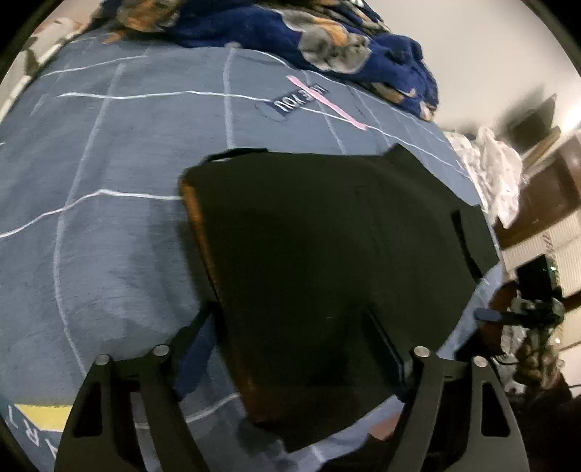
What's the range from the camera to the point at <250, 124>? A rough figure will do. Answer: 18 cm.
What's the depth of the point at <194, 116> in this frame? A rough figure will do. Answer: 16 cm.
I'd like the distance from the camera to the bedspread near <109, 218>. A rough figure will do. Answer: 10 cm.
